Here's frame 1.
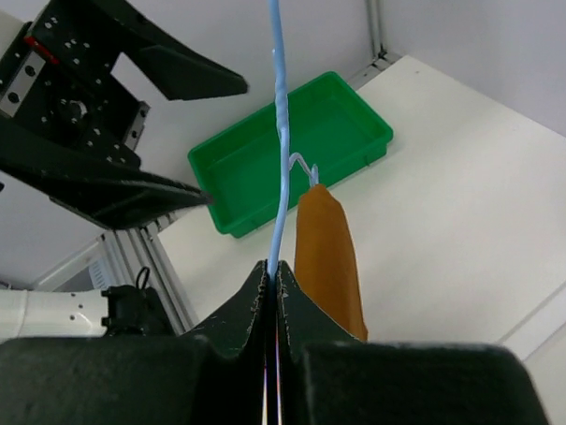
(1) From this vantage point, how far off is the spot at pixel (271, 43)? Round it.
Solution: 76cm
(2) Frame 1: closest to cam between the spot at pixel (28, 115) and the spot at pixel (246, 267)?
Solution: the spot at pixel (28, 115)
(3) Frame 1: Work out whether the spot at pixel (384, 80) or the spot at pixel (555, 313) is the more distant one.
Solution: the spot at pixel (384, 80)
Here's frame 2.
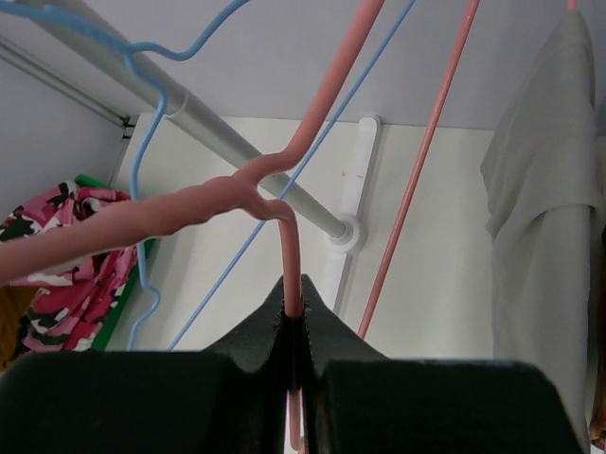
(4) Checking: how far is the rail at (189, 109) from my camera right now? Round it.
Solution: 22cm
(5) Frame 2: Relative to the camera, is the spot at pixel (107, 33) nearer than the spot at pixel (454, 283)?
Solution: yes
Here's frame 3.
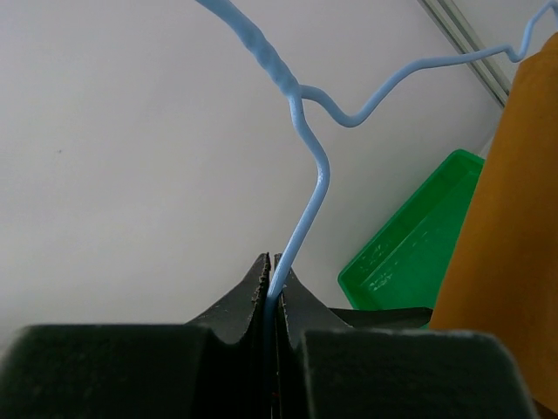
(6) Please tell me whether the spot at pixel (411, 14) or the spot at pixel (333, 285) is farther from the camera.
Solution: the spot at pixel (333, 285)
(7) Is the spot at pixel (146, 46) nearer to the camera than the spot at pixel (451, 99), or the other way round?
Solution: the spot at pixel (146, 46)
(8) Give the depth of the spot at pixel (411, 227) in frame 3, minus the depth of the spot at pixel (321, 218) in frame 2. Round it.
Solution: 29cm
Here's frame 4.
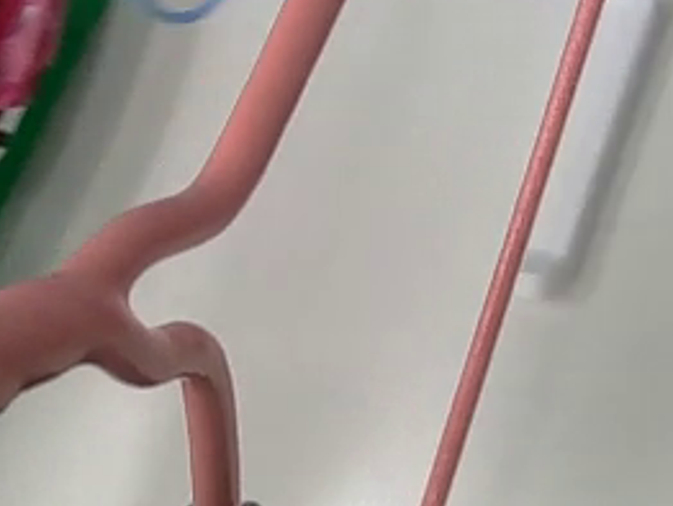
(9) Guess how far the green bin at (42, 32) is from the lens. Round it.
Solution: 63cm
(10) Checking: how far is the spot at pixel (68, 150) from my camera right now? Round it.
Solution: 72cm
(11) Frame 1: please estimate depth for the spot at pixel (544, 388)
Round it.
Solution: 46cm
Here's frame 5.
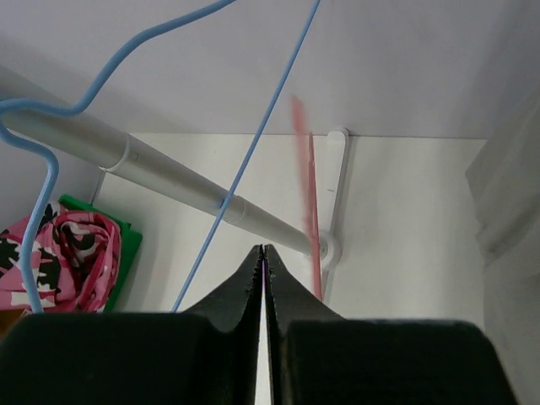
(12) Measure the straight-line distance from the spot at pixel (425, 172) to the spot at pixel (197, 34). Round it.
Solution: 33cm
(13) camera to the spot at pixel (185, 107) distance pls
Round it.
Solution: 56cm
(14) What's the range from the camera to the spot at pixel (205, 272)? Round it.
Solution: 57cm
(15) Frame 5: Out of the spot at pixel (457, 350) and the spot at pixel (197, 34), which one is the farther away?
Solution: the spot at pixel (197, 34)
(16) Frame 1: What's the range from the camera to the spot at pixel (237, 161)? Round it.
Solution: 83cm
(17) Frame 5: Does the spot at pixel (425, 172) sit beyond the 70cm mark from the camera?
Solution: no
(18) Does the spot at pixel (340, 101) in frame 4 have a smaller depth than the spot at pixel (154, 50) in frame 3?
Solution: no
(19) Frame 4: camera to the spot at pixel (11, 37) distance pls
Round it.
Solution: 63cm
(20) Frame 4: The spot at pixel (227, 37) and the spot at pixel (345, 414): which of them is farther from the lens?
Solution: the spot at pixel (227, 37)
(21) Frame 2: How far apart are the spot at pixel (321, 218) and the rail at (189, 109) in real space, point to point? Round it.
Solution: 24cm
